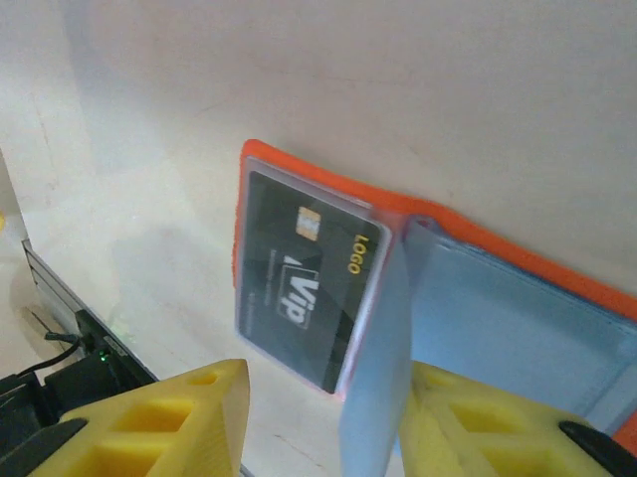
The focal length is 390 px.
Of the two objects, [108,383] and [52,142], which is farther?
[108,383]

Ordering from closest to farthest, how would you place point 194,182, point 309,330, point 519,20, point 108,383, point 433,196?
1. point 519,20
2. point 433,196
3. point 309,330
4. point 194,182
5. point 108,383

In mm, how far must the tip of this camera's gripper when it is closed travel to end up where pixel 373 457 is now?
48

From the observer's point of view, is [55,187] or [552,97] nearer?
[552,97]

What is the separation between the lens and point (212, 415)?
6.6 cm

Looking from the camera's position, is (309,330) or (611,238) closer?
(611,238)

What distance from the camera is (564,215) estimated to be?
3.87 inches

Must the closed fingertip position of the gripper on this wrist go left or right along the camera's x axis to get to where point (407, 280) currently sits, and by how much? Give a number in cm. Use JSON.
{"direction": "right", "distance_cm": 2.8}

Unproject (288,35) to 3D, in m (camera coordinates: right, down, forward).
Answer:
(-0.010, -0.072, 0.138)

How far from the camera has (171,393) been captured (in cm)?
7.3

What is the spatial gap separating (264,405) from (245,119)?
0.169 meters

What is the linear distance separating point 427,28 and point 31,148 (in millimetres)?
454

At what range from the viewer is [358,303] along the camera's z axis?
13.4cm

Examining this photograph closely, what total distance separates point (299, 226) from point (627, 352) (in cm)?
10.0

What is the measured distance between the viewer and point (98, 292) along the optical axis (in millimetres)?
411

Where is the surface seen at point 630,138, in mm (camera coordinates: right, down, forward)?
(69, -22, 85)

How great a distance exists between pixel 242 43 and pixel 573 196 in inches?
5.08

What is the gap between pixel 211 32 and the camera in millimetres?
165

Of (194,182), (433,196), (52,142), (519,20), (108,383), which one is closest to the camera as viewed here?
(519,20)

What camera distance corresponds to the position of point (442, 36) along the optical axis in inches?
4.11

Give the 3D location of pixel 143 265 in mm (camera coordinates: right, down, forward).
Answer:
(-132, 21, 299)

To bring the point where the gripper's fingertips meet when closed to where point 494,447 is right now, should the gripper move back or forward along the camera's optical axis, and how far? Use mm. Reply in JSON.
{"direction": "back", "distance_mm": 35}

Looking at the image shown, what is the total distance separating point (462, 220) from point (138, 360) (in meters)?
0.377

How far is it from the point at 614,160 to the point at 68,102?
348mm

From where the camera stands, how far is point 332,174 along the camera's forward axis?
143 millimetres

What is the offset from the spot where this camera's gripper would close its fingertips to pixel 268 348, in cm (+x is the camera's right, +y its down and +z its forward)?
(-2.3, 1.7, 8.5)

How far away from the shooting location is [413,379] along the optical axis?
0.080 m
